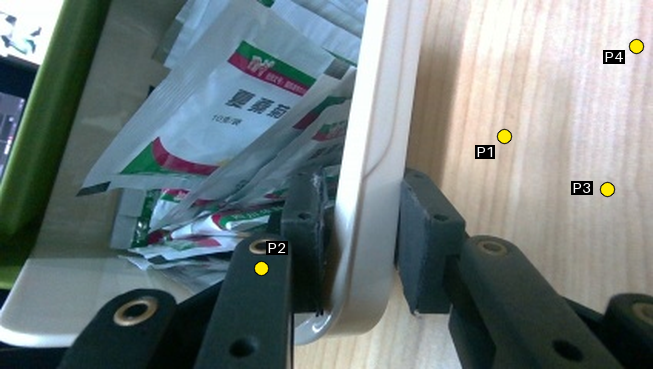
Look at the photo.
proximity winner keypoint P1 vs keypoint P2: keypoint P2
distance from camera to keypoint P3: 9 centimeters
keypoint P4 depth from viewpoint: 9 centimeters
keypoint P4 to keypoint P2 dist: 11 centimeters
